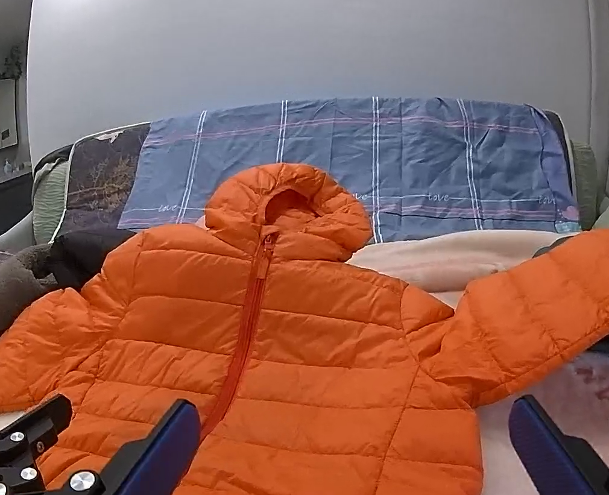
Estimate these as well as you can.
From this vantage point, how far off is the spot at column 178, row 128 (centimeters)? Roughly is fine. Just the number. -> 131
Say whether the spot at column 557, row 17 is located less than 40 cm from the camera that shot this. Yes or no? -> no
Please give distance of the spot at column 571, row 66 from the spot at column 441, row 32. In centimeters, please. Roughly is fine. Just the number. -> 59
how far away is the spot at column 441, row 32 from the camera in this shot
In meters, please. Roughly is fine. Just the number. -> 1.19
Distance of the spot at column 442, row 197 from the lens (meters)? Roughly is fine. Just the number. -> 1.08
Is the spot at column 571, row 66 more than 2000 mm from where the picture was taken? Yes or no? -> no
